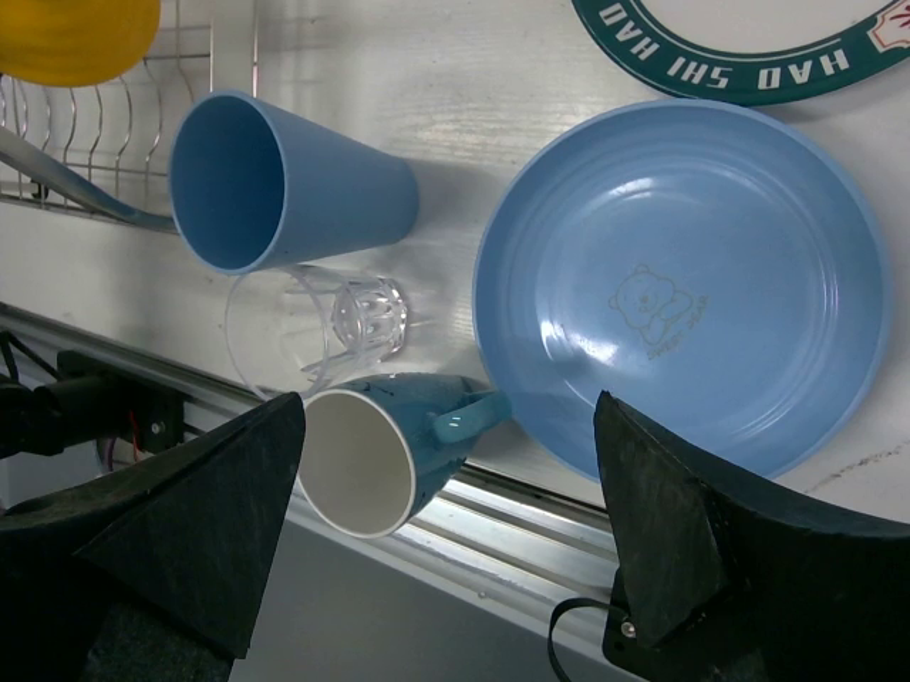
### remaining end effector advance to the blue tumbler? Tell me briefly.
About 198mm along the axis.

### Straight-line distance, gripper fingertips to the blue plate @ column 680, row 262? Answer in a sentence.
The gap is 193mm.

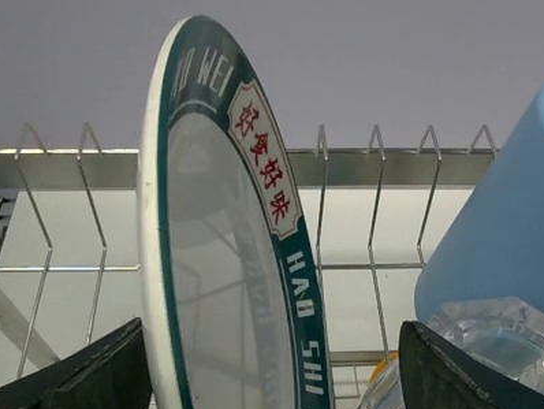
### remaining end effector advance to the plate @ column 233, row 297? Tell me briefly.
About 32mm along the axis.

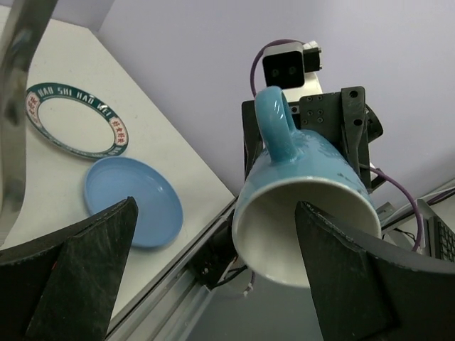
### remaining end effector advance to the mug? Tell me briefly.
About 18mm along the axis.

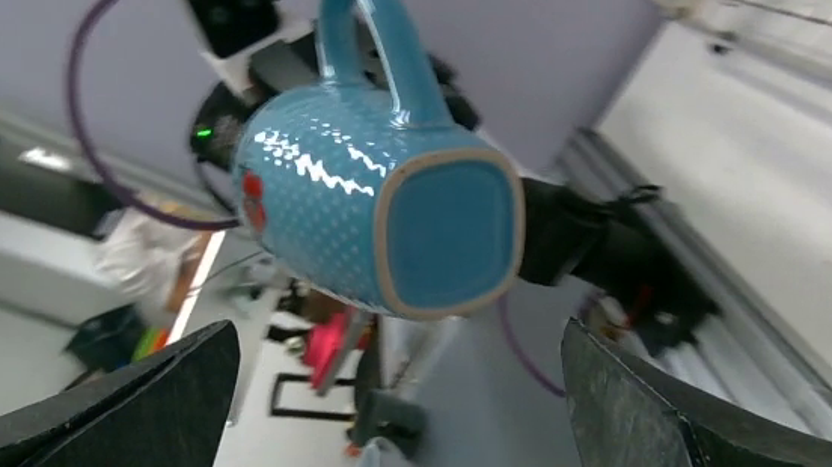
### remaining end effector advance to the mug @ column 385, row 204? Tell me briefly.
About 29mm along the axis.

